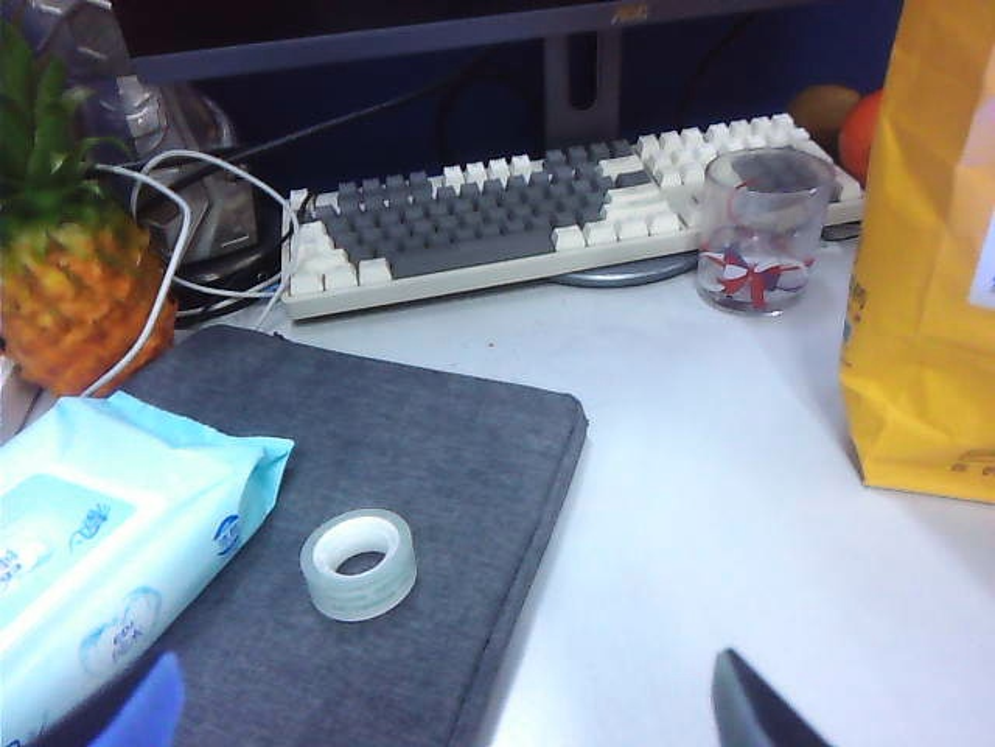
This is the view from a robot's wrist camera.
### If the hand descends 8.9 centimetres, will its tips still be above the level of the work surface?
yes

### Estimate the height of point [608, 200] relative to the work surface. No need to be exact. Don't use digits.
four centimetres

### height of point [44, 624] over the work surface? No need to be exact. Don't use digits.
seven centimetres

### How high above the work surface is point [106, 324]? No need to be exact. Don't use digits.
six centimetres

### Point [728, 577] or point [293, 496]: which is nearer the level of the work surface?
point [728, 577]

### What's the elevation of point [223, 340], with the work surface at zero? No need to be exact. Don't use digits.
three centimetres

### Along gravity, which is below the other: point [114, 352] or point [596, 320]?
point [596, 320]

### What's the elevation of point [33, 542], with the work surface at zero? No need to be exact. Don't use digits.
seven centimetres

